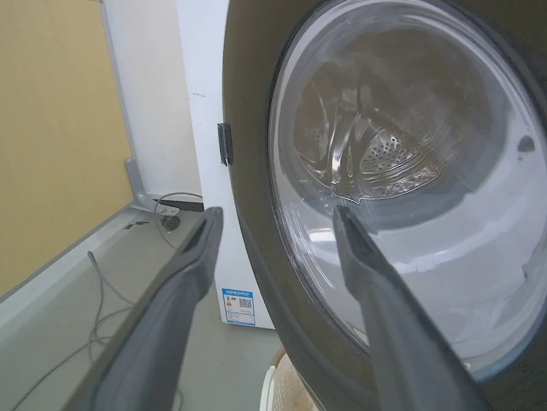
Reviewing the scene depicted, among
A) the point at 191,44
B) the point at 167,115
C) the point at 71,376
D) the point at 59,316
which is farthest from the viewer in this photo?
the point at 167,115

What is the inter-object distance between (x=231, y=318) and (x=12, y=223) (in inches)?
24.33

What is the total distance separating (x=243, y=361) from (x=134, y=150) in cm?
87.1

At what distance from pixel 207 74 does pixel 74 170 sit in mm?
703

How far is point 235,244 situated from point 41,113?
67.7 centimetres

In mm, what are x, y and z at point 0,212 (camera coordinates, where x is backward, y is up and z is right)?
(-680, -17, -679)

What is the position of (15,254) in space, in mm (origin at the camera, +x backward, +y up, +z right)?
(-724, -128, -679)

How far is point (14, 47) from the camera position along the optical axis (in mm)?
653

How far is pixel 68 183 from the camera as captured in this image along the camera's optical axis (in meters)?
0.847

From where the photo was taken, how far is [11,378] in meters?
0.593

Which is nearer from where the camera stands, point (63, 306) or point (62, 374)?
point (62, 374)

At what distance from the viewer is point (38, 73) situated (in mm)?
718

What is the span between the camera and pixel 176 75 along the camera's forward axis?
0.927 metres

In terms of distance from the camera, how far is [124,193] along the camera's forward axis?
41.79 inches

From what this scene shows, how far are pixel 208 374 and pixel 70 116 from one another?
81.3 centimetres

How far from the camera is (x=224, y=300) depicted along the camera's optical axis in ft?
2.043

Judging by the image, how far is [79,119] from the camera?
2.791 feet

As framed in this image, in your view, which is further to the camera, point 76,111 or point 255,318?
point 76,111

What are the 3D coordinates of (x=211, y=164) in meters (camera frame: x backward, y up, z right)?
(-0.461, 0.068, -0.104)

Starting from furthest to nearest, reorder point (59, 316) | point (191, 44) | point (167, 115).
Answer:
1. point (167, 115)
2. point (59, 316)
3. point (191, 44)

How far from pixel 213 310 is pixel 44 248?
1.733 ft

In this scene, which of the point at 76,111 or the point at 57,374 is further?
the point at 76,111

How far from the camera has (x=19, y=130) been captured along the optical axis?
698 mm
